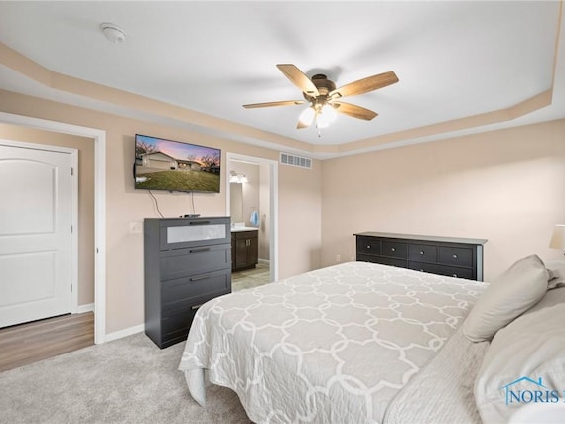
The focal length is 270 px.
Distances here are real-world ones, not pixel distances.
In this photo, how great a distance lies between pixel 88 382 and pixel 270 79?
9.18 ft

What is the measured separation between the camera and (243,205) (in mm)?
6436

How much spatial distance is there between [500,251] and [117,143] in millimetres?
4547

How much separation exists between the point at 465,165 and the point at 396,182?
3.04ft

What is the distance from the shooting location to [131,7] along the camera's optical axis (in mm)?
1535

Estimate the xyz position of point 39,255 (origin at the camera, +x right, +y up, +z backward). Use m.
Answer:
(-2.94, -0.53, -3.38)

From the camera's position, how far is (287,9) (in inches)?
59.3

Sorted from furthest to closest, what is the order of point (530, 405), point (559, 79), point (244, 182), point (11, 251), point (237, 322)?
point (244, 182) > point (11, 251) > point (559, 79) > point (237, 322) > point (530, 405)

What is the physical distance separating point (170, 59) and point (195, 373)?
88.3 inches

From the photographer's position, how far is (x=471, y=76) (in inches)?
86.2

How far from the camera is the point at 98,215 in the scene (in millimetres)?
2777

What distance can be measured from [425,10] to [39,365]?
3.84 m

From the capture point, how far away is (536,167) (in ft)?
9.58

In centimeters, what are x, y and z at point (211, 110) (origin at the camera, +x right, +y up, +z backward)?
(-81, 115, -308)

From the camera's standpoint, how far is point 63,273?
3.54m

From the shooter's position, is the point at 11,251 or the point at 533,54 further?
the point at 11,251

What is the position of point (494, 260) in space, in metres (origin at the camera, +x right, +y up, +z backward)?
(2.61, -0.60, -3.22)

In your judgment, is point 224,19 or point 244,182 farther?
point 244,182

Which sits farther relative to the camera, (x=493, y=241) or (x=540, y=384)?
(x=493, y=241)

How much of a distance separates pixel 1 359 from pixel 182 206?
6.76ft

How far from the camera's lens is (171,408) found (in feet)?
5.98

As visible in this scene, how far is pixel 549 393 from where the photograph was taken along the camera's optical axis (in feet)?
2.42

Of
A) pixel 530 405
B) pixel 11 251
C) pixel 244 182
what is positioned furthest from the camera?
pixel 244 182
